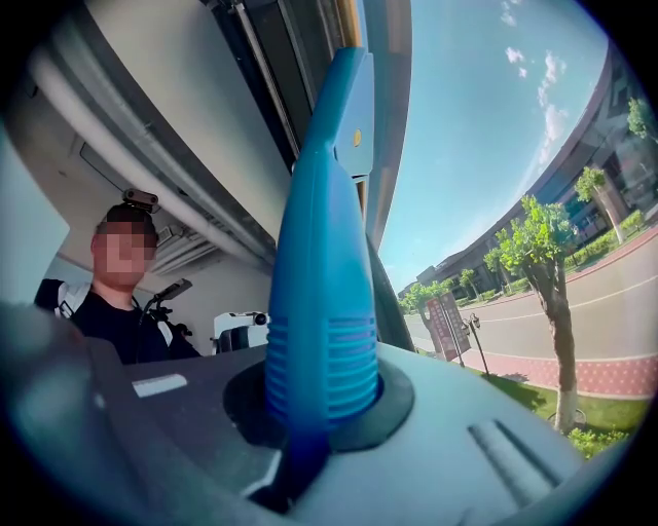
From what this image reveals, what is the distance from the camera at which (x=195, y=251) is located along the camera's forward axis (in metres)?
1.967

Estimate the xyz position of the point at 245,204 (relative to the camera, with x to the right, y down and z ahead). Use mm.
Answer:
(-346, -229, 588)

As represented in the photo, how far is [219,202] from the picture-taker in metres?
0.736

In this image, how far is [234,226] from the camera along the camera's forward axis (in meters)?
0.898

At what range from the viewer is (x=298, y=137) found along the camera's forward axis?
325mm

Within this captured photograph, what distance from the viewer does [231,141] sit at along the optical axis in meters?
0.355

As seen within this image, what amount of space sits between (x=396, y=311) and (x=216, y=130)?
0.925m

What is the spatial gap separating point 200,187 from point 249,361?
0.907 meters

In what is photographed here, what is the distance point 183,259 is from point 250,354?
3048 mm

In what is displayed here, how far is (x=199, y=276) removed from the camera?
2.192 metres

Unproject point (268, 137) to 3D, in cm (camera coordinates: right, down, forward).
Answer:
(-17.8, -37.2, 38.4)

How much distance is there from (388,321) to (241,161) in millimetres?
830

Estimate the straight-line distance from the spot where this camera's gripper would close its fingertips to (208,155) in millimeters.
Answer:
584

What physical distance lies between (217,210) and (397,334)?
1106 mm

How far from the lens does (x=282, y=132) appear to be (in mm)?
280

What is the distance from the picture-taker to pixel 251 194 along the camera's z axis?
556 millimetres

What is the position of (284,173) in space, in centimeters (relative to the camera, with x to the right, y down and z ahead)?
(-15.9, -31.6, 51.5)

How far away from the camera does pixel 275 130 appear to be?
27.9 cm

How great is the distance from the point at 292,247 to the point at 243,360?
61mm
